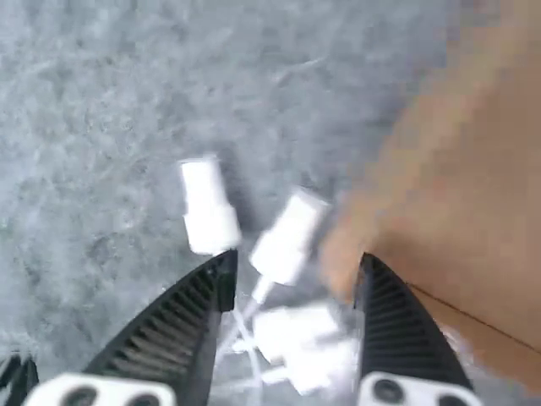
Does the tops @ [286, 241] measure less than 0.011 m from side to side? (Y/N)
N
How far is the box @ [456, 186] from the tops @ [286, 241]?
They're about 0.087 m apart.
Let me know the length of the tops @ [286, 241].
Around 0.048 m long.
